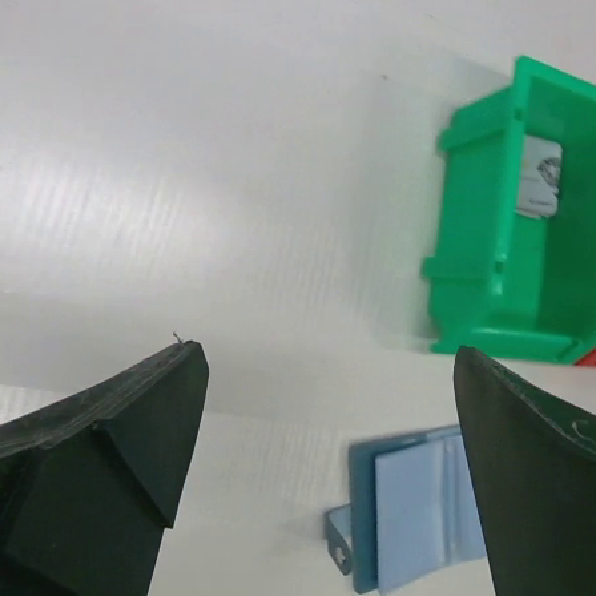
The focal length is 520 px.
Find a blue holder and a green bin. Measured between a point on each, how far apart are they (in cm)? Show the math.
Blue holder: at (407, 526), depth ~ 35.7 cm
Green bin: at (526, 286), depth ~ 40.0 cm
Gap across the image ~ 19.1 cm
Depth gap = 40.0 - 35.7 = 4.3 cm
Straight-line distance = sqrt(gap across the image**2 + depth gap**2) = sqrt(19.1**2 + 4.3**2) = 19.6 cm
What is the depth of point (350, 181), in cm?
34.3
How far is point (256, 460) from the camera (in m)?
0.323
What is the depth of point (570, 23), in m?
0.414
